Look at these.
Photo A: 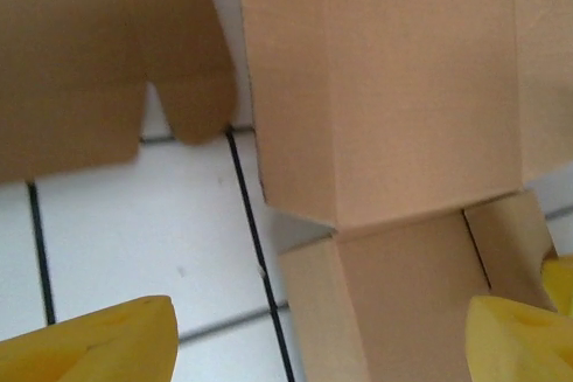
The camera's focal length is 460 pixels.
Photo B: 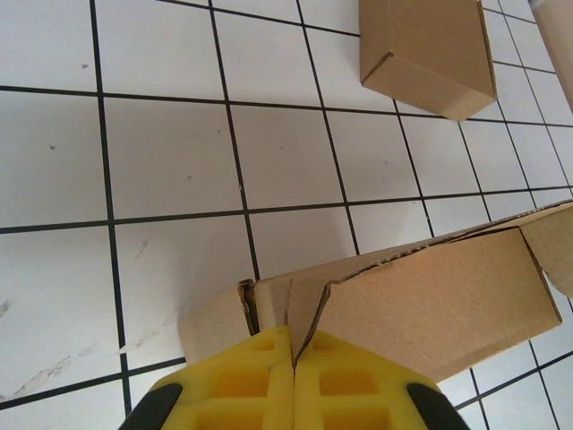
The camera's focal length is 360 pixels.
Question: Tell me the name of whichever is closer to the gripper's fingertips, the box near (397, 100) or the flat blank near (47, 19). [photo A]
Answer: box

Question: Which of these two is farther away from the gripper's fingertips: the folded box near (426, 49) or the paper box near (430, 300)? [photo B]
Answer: folded box

